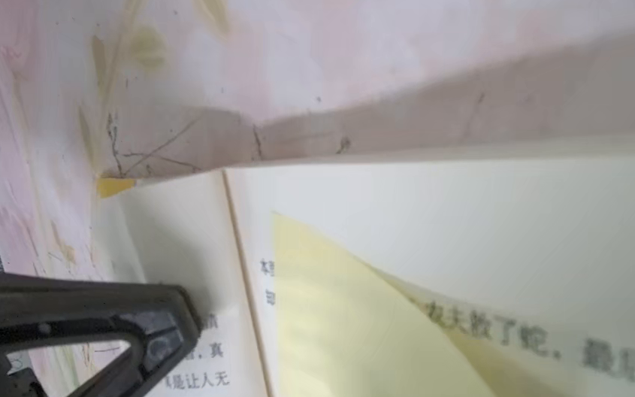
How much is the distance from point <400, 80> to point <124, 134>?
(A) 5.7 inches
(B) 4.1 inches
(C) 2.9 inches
A

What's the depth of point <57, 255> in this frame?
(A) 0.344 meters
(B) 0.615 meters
A

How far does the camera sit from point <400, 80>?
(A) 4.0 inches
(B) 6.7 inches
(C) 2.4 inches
A

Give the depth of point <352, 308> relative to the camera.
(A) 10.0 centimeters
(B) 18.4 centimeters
A

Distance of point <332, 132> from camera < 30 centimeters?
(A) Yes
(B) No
A

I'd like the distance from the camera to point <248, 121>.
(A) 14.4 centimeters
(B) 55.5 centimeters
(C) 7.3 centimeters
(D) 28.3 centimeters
A

